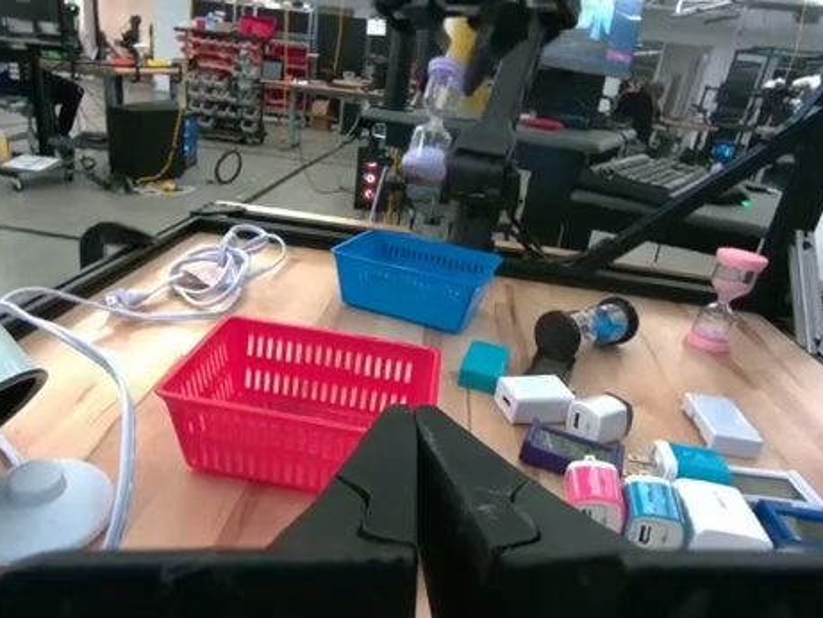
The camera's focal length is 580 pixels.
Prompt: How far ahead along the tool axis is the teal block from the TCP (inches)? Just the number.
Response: 13.8

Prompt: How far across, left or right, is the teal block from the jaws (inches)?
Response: 3.6 to the right

